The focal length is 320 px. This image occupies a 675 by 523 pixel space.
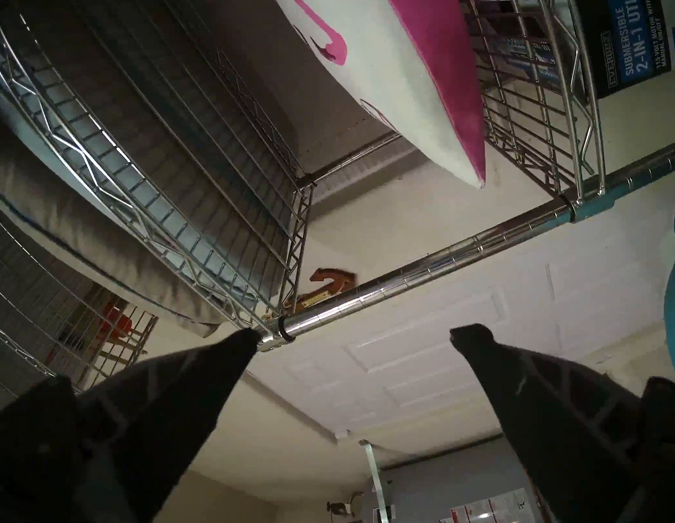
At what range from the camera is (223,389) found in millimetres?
93

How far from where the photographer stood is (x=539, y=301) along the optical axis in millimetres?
1105

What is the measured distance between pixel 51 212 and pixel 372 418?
1.644m

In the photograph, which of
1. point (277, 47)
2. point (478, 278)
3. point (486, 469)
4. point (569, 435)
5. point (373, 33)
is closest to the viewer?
point (569, 435)

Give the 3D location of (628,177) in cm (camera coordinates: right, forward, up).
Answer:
(26.8, 24.1, 7.8)

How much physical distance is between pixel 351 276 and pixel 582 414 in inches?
36.04

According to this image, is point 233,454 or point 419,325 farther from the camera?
point 233,454

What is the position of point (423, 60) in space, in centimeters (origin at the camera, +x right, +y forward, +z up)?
(7.1, 24.5, 16.9)

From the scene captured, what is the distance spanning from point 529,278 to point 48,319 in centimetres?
141.2

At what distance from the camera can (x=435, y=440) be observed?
5.709 ft

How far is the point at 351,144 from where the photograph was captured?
81.9 cm

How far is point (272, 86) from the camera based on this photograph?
72.7cm

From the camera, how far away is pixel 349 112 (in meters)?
0.767

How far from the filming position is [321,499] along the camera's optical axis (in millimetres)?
2320

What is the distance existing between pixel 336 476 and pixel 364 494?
30.8cm

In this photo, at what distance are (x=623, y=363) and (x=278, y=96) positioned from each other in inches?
78.30

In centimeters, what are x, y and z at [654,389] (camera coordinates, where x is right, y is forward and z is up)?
(6.5, 5.0, -2.7)

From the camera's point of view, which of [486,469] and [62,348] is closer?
[62,348]

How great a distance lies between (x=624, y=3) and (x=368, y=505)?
222.4cm

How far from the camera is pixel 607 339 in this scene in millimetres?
1249

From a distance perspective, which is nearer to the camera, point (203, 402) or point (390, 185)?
point (203, 402)

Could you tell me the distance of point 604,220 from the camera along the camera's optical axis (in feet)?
2.939

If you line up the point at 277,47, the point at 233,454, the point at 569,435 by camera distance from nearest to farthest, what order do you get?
the point at 569,435
the point at 277,47
the point at 233,454
